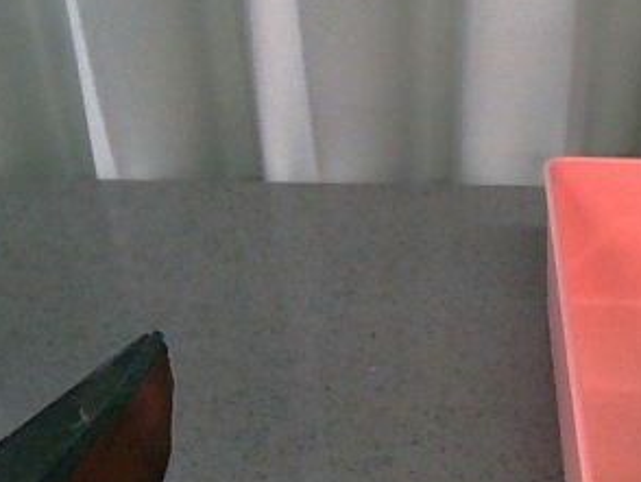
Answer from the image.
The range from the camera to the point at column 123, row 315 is fifty-nine centimetres.
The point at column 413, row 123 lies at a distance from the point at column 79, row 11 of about twenty-seven centimetres.
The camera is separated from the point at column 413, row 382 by fifty-one centimetres.
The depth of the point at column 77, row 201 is seventy-two centimetres.
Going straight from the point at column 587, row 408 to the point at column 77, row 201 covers forty-four centimetres.
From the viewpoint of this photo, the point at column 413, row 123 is seventy-two centimetres away.
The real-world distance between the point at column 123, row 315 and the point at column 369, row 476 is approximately twenty-two centimetres.
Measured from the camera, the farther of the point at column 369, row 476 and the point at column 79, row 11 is the point at column 79, row 11.
